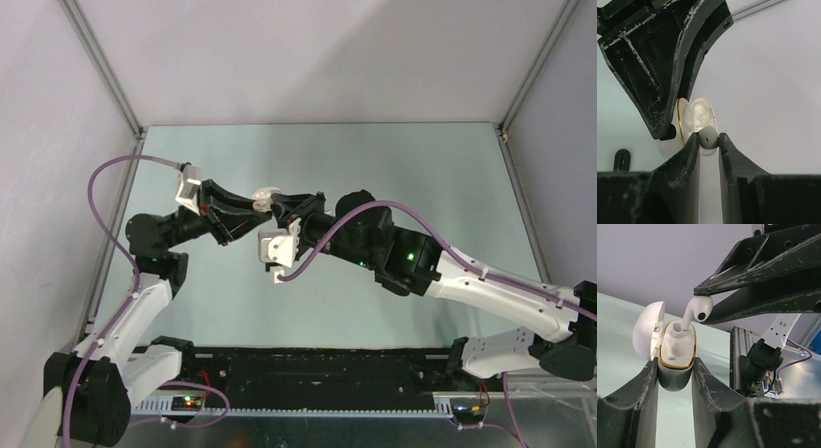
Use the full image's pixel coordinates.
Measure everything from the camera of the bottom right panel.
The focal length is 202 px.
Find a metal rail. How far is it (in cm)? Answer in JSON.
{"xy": [736, 359], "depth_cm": 70.4}
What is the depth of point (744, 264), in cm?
15.5
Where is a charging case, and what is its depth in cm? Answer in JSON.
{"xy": [677, 364], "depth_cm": 11.9}
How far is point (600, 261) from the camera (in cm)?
88.3
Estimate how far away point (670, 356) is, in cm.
12.3
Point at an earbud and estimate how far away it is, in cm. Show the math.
Location: (700, 308)
Edge pixels: (685, 309), (707, 317)
Size in pixels = √((707 - 685)² + (317 - 309)²) = 23 px
Real size ≈ 1.5 cm
Depth = focal length · real size / size in pixels = 202 · 1.5 / 23 = 13.2 cm
